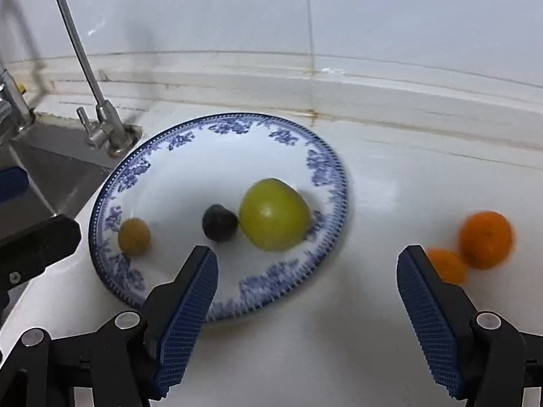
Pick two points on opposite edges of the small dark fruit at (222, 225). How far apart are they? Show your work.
Actual span ≈ 2.7 cm
Opposite edges: (203, 216), (236, 232)
Span in pixels = √((236 − 203)² + (232 − 216)²) = 37 px
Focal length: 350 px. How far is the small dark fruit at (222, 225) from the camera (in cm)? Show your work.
Depth = focal length × actual span / span in pixels = 350 × 2.7 / 37 = 25.5 cm
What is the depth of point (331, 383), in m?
0.172
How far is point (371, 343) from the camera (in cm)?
18.8
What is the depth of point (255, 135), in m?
0.332
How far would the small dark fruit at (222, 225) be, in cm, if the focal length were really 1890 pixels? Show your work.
Depth = focal length × actual span / span in pixels = 1890 × 2.7 / 37 = 137.9 cm
